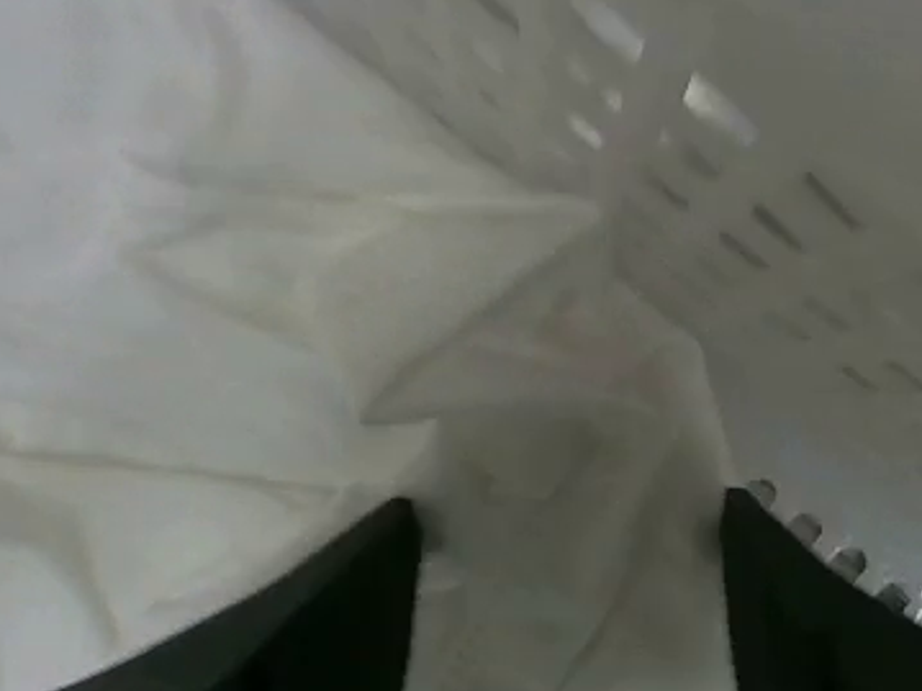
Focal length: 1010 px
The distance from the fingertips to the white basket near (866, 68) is 9.9 centimetres.
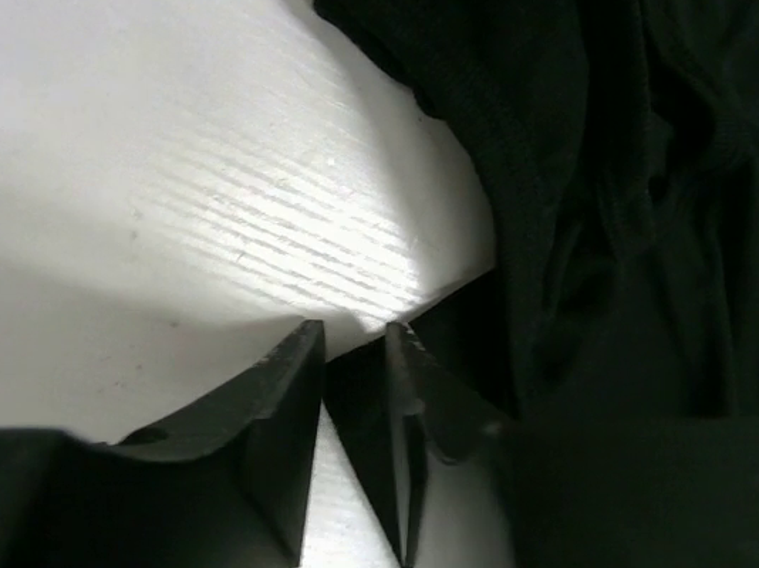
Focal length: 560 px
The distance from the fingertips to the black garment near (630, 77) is 9.6 centimetres.
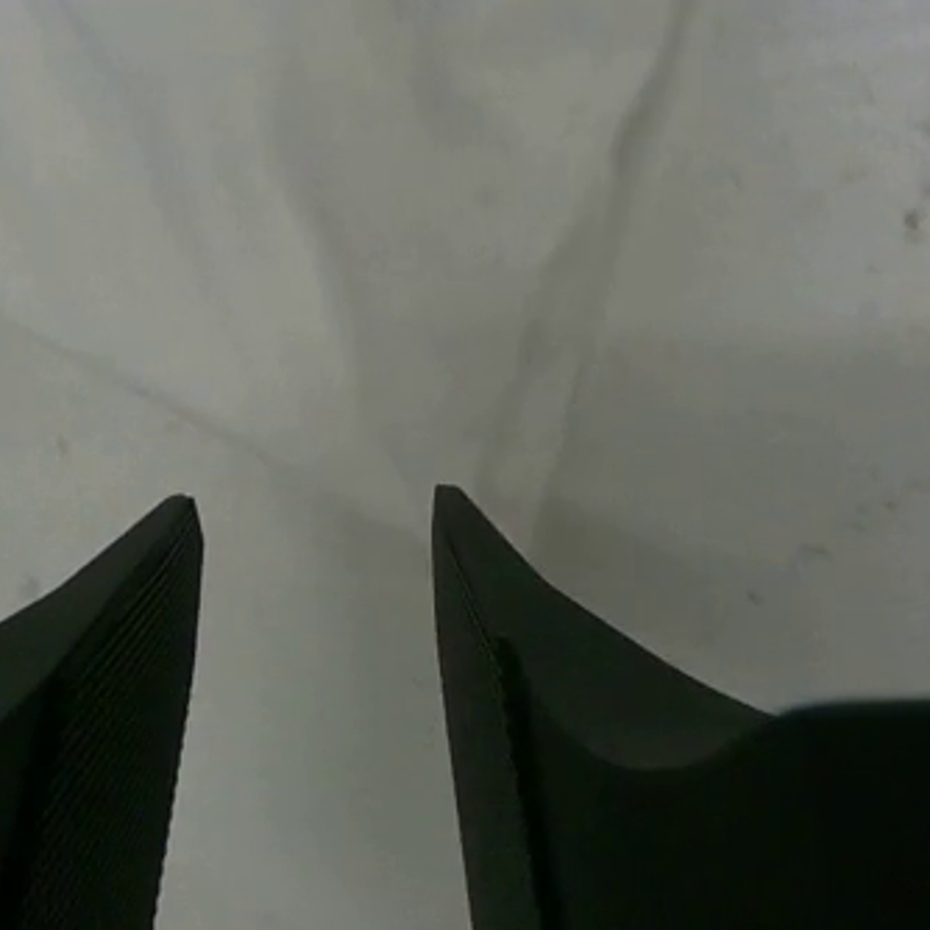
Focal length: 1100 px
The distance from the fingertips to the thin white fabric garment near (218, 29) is 9.8 centimetres.
